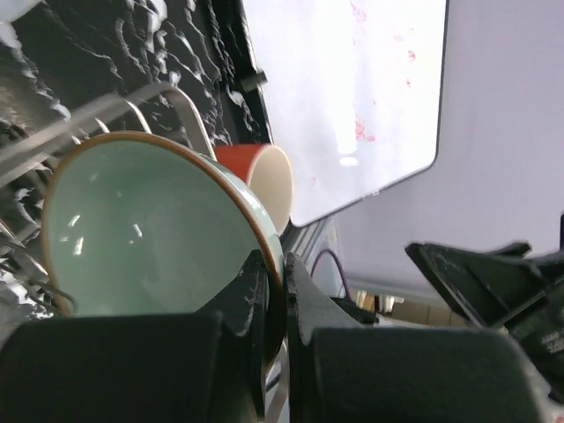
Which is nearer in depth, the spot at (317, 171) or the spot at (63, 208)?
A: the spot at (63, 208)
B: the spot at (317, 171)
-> A
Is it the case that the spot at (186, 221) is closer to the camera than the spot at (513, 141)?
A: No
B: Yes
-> B
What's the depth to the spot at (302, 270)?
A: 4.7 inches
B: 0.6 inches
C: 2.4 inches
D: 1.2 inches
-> A
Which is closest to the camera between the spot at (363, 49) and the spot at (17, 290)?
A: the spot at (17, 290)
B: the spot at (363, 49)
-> A
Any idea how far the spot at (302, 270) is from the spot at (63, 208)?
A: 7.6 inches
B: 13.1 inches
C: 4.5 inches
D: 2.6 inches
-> C
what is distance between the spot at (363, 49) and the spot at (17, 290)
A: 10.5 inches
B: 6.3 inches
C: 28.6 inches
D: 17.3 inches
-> D
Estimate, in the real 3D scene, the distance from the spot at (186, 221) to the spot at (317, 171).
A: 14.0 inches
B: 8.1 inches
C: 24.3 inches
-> A
